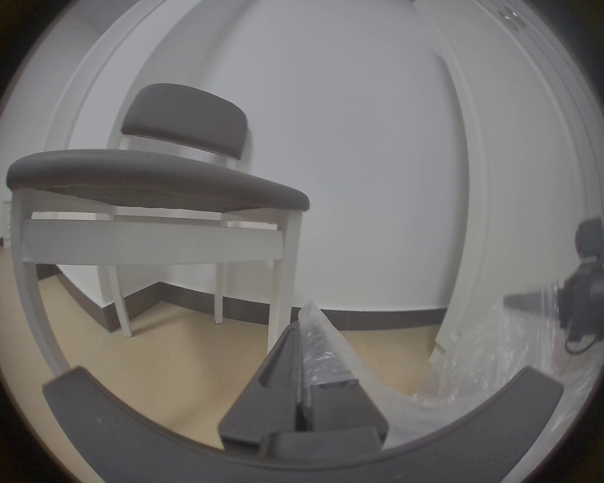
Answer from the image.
Q1. please estimate depth for the surface at column 173, row 261
I need it in meters.
A1. Estimated at 0.130 m.

Q2. please estimate depth for the surface at column 382, row 307
I need it in meters.
A2. Estimated at 0.593 m.

Q3. please estimate depth for the surface at column 342, row 261
I need it in meters.
A3. Estimated at 0.566 m.

Q4. please estimate depth for the surface at column 252, row 105
I need it in meters.
A4. Estimated at 0.492 m.

Q5. please estimate depth for the surface at column 253, row 318
I need it in meters.
A5. Estimated at 0.577 m.

Q6. please estimate depth for the surface at column 405, row 367
I need it in meters.
A6. Estimated at 0.377 m.

Q7. Camera distance of the surface at column 421, row 326 in meters?
A7. 0.610 m from the camera.

